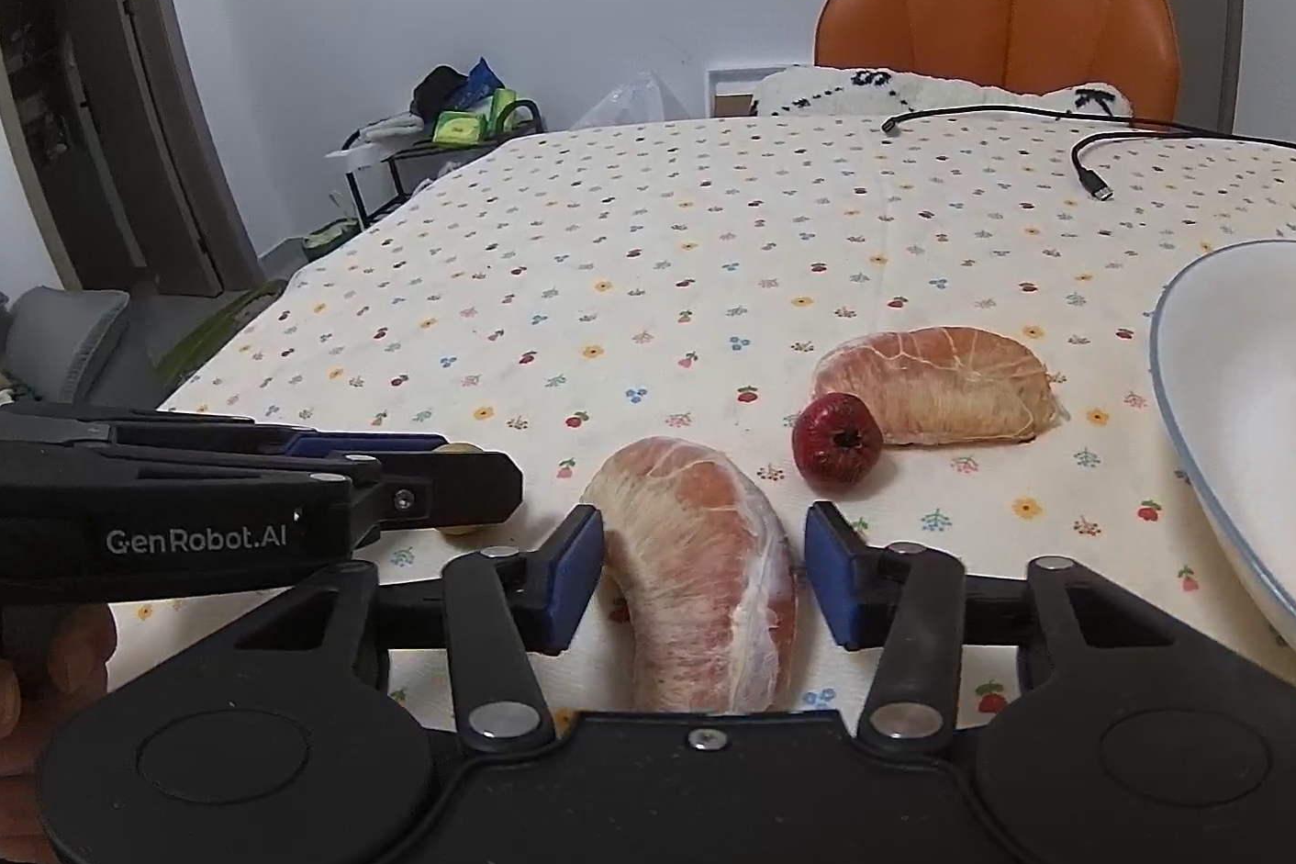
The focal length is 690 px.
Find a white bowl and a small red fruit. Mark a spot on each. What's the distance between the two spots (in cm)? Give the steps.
White bowl: pixel (1246, 409), depth ≈ 16.6 cm
Small red fruit: pixel (833, 438), depth ≈ 17.8 cm
Offset in the image plane ≈ 13.6 cm
Depth offset = 17.8 - 16.6 = 1.2 cm
Total distance = sqrt(offset in the image plane^2 + depth offset^2) = sqrt(13.6^2 + 1.2^2) = 13.7 cm
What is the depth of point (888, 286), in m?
0.267
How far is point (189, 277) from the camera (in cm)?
238.0
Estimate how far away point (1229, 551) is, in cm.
10.8
